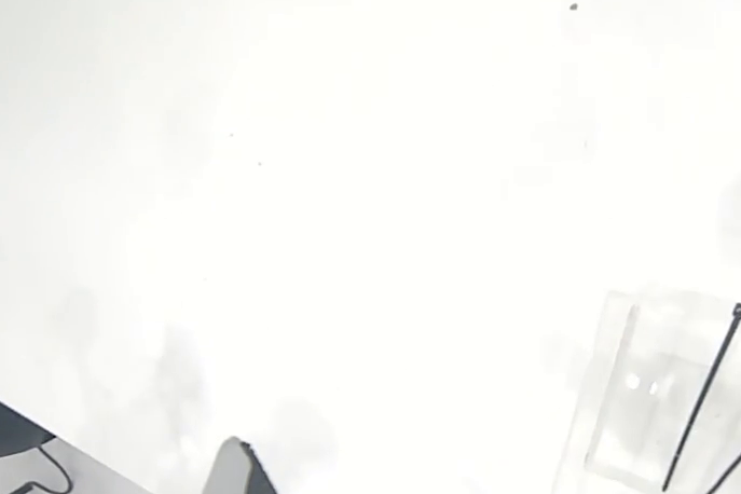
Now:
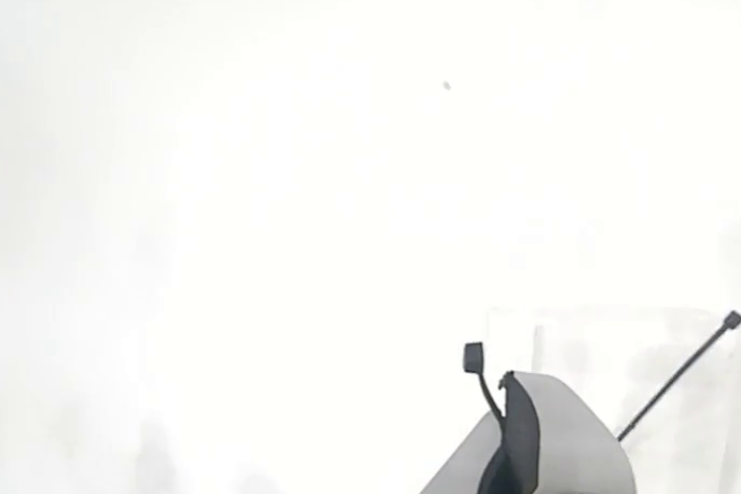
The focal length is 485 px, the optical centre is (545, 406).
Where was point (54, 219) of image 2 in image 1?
[56, 74]
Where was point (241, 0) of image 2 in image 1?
out of view
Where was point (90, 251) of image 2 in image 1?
[101, 121]
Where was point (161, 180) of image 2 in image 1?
[197, 49]
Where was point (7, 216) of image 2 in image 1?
out of view
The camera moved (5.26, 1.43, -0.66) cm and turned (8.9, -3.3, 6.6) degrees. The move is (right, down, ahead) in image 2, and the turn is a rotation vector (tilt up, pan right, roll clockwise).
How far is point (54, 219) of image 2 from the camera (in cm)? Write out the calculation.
Same point in image 1: (56, 74)
Lens distortion: small
Corrected for the turn = (56, 74) rotated by (-8.9, 3.3, -6.6) degrees = (117, 236)
Shift in x = 117 - 54 = 63 px
Pixels from centre = 117 - 545 = -428 px
Depth = (focal length · move right - pixels from centre · move ahead) / shift = (485 · 5.26 - (-428) · (-0.66)) / 63 = (2551.1 - 282.48) / 63 = 2268.62 / 63 = 36.0 cm
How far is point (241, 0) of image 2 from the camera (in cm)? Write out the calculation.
Same point in image 1: out of view, so can't triangulate
Estimated depth ≈ 26.6 cm
